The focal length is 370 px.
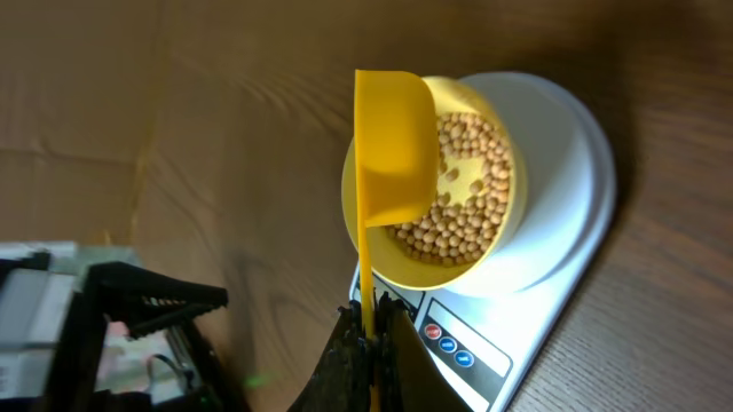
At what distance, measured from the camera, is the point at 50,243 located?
80.3cm

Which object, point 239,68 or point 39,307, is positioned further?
point 239,68

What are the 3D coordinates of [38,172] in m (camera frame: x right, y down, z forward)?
(-0.650, -0.063, 0.737)

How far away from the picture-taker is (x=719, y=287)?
0.596ft

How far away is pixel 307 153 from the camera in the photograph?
417mm

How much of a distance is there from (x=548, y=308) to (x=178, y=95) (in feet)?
2.368

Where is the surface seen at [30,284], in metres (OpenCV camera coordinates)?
(-0.144, 0.035, 0.160)

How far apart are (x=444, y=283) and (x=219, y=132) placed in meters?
0.489

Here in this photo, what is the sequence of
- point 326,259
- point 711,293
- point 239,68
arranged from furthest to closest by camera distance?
1. point 239,68
2. point 326,259
3. point 711,293

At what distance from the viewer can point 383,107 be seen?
0.113m

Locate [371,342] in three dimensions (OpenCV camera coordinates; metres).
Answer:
(0.002, 0.029, 0.078)

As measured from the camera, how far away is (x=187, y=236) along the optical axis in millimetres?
641

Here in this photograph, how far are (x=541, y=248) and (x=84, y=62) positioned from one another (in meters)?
0.857

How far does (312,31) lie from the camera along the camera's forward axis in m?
0.423

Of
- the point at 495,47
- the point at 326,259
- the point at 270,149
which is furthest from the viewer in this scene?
the point at 270,149

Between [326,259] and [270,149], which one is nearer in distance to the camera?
[326,259]

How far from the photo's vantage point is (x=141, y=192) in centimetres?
83.1

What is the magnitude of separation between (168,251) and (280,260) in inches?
14.51

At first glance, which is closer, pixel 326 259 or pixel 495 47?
pixel 495 47

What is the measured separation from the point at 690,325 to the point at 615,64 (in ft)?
0.487

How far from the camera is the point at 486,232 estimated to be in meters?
0.213

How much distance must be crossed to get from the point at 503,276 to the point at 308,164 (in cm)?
25.8

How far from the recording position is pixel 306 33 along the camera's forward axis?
0.430 m
